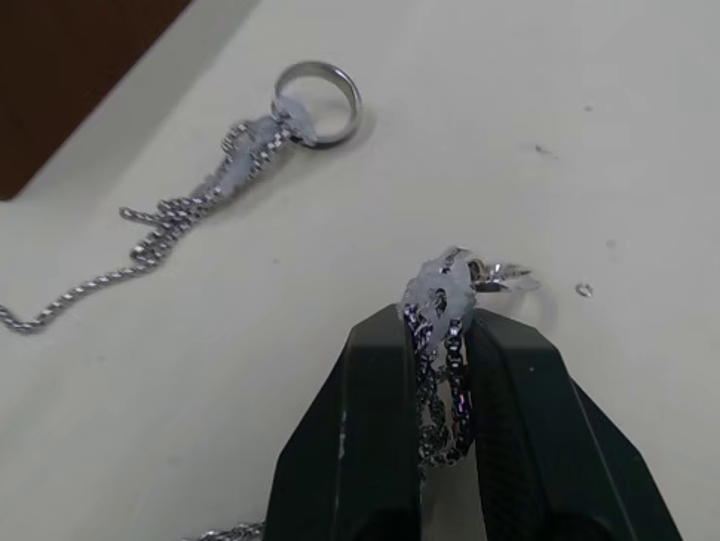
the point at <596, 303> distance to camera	12 centimeters
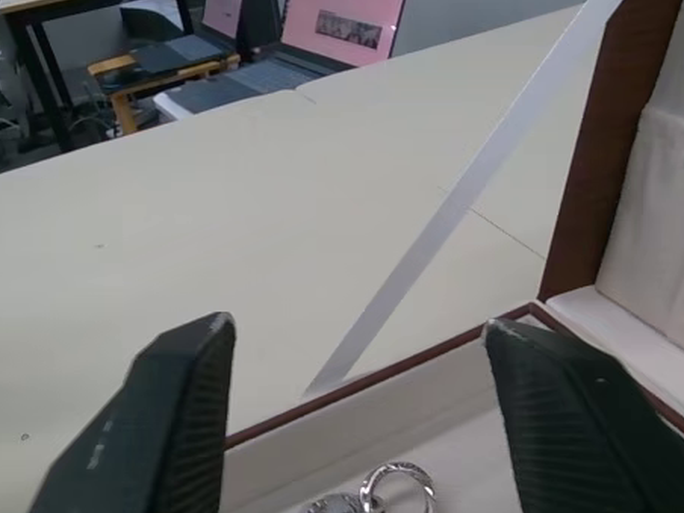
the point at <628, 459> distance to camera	6 centimeters
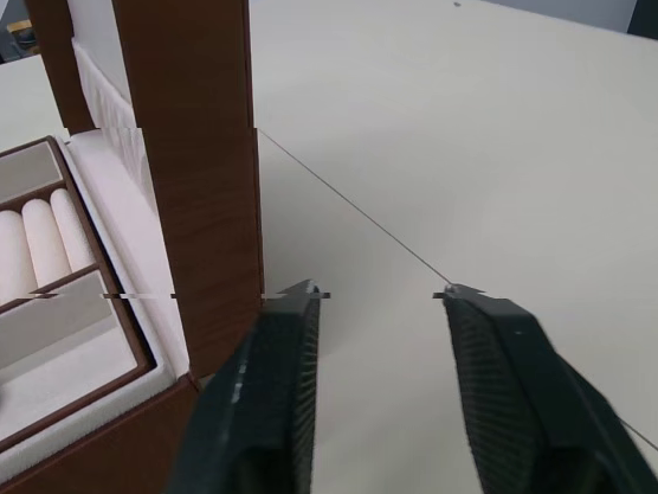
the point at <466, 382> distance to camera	9 centimeters
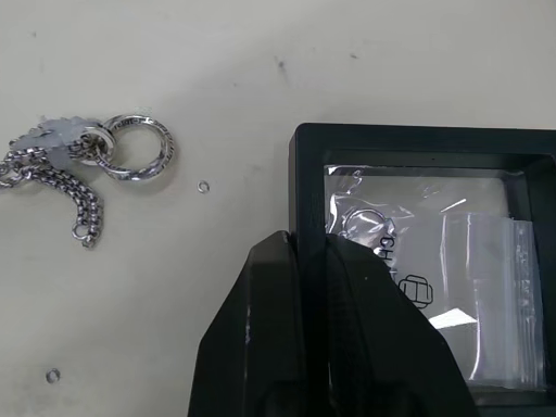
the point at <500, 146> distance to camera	10 centimeters
